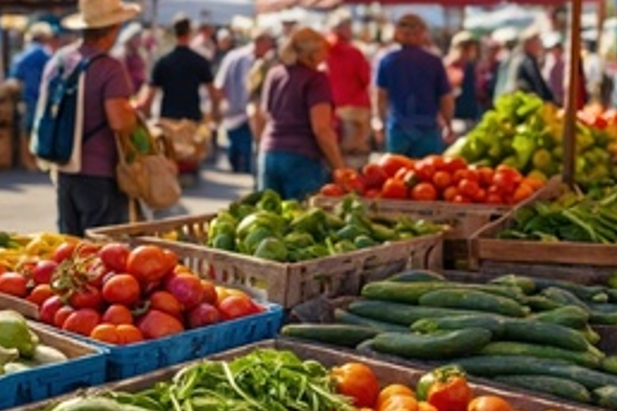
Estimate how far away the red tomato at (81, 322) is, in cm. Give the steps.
Edges: (63, 322), (100, 321)
Real span ≈ 11.7 cm
Span in the image = √((100 − 63)² + (322 − 321)²) = 37 px
Focal length ≈ 1080 px
Depth = focal length × real span ÷ span in the image = 1080 × 11.7 ÷ 37 = 341.5 cm
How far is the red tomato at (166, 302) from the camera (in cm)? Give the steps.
Edges: (149, 297), (184, 308)
Real span ≈ 11.9 cm
Span in the image = √((184 − 149)² + (308 − 297)²) = 37 px
Depth = focal length × real span ÷ span in the image = 1080 × 11.9 ÷ 37 = 347.4 cm
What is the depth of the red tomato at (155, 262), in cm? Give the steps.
Edges: (126, 263), (178, 263)
Real span ≈ 17.1 cm
Span in the image = 178 − 126 = 52 px
Depth = focal length × real span ÷ span in the image = 1080 × 17.1 ÷ 52 = 355.2 cm
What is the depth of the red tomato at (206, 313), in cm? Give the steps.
Edges: (186, 319), (220, 311)
Real span ≈ 11.7 cm
Span in the image = √((220 − 186)² + (319 − 311)²) = 35 px
Depth = focal length × real span ÷ span in the image = 1080 × 11.7 ÷ 35 = 361.0 cm
